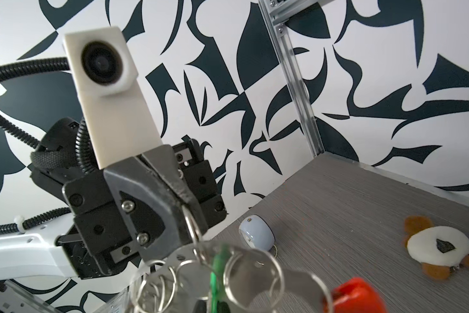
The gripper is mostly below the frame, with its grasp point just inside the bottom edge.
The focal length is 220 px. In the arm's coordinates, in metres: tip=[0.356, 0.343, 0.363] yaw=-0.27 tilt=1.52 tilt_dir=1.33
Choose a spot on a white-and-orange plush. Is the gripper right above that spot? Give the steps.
White-and-orange plush: pixel (438, 251)
Going straight down, the gripper lands: below the image
Error right in the image ≈ 0.229 m
Error up in the image ≈ 0.185 m
Image right, in the arm's axes = (cos(yaw), sin(yaw)) = (cos(-0.27), sin(-0.27)) = (0.964, -0.267)
Image up, in the arm's axes = (-sin(yaw), cos(yaw)) = (0.267, 0.964)
Move = error right · image right + error up · image up = 0.229 · (0.964, -0.267) + 0.185 · (0.267, 0.964) = (0.270, 0.117) m
Goal = tip + move = (0.356, 0.343) + (0.270, 0.117) = (0.626, 0.460) m
Distance to move = √(0.270² + 0.117²) = 0.294 m
Lined up (within 0.02 m)? 0.294 ≥ 0.02, so no
